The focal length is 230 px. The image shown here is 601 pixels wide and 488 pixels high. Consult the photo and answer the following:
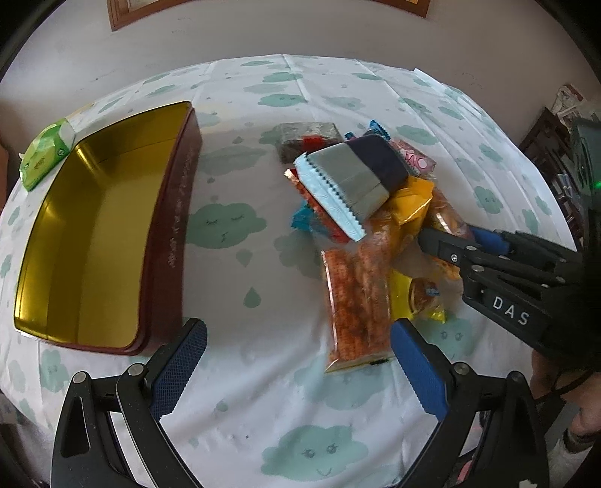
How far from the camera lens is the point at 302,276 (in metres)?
0.16

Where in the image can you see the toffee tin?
(94, 240)

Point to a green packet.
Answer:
[45,150]

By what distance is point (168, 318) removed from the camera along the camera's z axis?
4.79 inches

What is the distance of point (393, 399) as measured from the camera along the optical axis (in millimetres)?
128

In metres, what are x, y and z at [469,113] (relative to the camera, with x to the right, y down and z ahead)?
(0.403, -0.335, 0.357)

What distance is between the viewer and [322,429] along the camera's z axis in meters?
0.12

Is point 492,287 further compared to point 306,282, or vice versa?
point 306,282

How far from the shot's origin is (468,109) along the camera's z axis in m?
0.36

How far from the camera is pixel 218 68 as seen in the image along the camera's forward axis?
1.126ft

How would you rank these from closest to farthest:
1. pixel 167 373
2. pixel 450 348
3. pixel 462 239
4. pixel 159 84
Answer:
pixel 167 373
pixel 462 239
pixel 450 348
pixel 159 84

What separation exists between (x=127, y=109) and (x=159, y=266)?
402 millimetres

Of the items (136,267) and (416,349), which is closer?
(416,349)

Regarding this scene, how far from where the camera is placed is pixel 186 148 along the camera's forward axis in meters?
0.17

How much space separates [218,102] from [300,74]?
0.17 m

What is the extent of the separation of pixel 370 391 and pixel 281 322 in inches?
3.05

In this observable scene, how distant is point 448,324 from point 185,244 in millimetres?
221

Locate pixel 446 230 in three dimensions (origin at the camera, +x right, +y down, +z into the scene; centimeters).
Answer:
(10.4, -1.7, 13.8)

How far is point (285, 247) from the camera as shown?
173 millimetres
